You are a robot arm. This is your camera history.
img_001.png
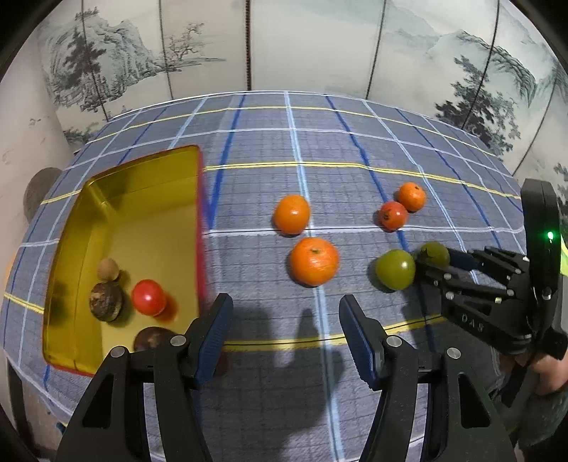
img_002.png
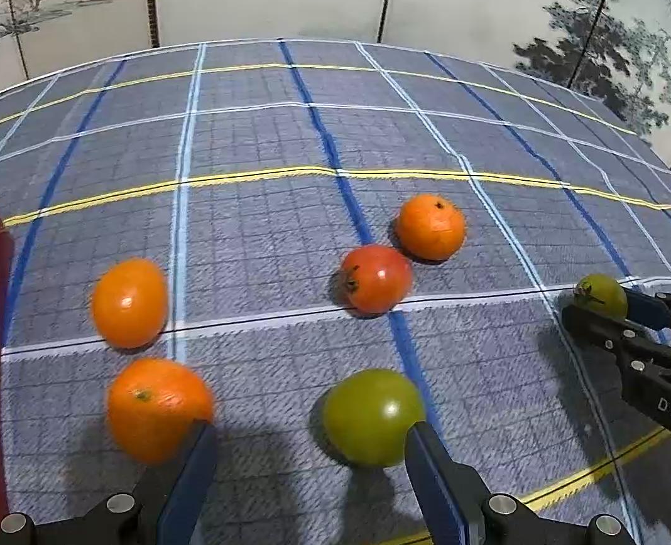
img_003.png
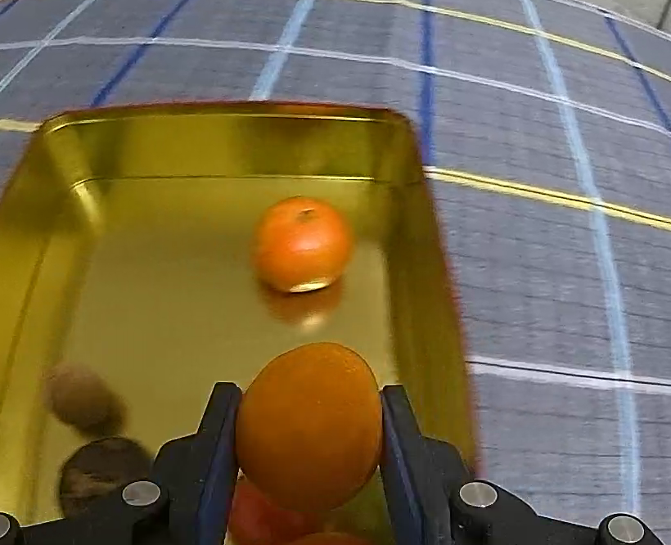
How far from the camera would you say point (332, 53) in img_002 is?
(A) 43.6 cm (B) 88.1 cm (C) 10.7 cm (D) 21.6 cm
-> A
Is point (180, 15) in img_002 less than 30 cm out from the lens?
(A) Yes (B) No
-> B
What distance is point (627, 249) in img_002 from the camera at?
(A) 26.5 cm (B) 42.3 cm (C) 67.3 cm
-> A
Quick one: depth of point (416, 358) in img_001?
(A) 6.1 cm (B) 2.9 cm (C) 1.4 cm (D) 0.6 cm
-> A
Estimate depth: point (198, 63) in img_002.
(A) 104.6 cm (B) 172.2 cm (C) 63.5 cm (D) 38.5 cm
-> D
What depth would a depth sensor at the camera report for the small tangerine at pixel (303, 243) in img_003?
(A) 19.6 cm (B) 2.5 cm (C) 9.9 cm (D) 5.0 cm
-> A
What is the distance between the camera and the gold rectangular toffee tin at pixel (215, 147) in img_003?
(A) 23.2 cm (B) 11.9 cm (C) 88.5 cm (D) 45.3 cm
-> A
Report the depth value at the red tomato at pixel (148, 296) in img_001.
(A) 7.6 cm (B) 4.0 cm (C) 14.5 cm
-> C
